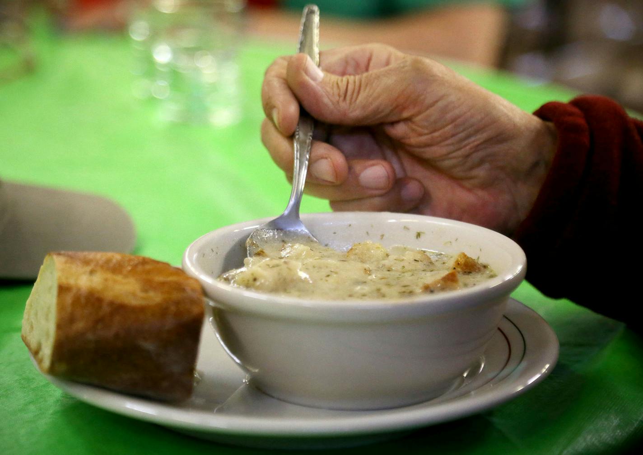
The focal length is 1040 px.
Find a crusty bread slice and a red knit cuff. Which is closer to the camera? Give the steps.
Crusty bread slice: pixel (116, 322), depth ≈ 42.2 cm
Red knit cuff: pixel (559, 175), depth ≈ 59.6 cm
Compare the depths: 42.2 < 59.6
Answer: crusty bread slice
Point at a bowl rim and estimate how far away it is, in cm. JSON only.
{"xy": [355, 307], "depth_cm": 41.3}
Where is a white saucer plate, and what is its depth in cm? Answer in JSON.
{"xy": [327, 427], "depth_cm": 39.8}
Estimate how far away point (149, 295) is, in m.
0.432
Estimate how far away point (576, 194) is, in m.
0.599
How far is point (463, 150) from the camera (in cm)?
67.4
